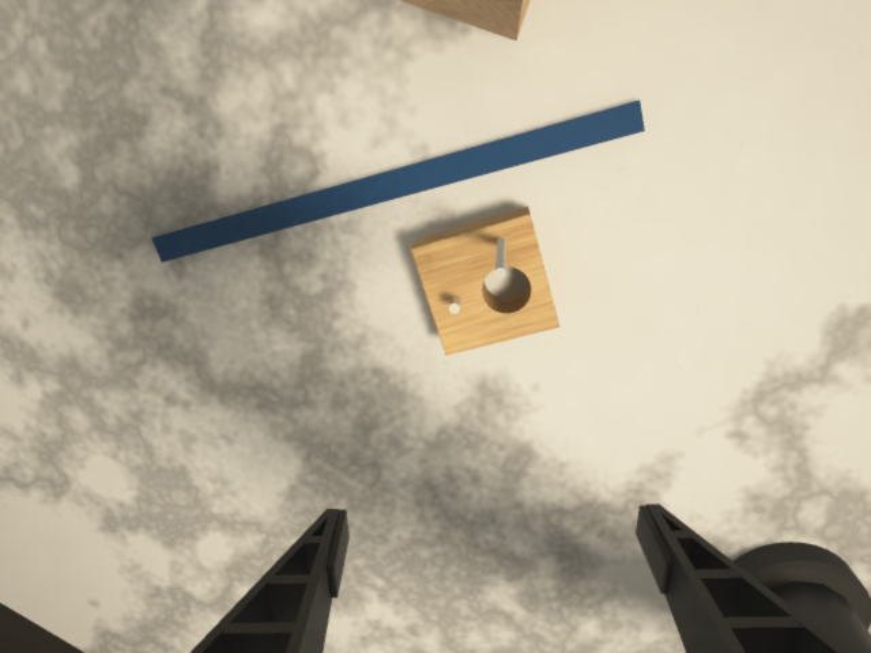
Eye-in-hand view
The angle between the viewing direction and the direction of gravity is 21°.
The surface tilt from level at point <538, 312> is 0°.
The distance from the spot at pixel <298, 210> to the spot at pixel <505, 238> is 12.0cm.
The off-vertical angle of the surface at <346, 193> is 90°.
